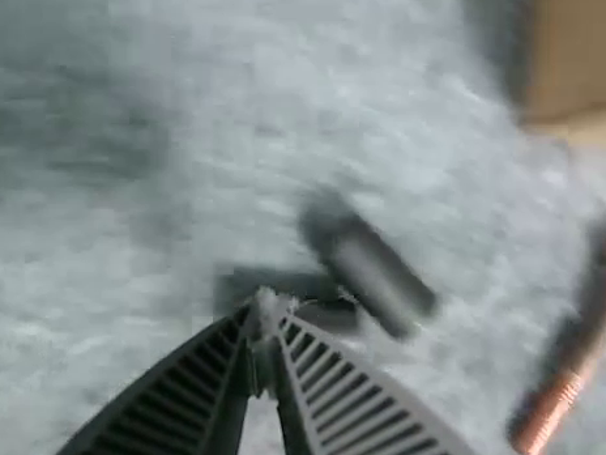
What's the camera's distance to the surface at (489, 194)? Tell me briefly.
Answer: Estimated at 181 mm.
Tell me the distance from the viewpoint to the black sleeve @ (371, 269). Answer in a sentence.
Answer: That's 160 mm.
Check whether the distance from the camera to the surface at (367, 73) is below 80 mm. Yes or no?
Answer: no
What's the camera's distance to the surface at (274, 96)? Tell me briefly.
Answer: Roughly 169 mm from the viewpoint.
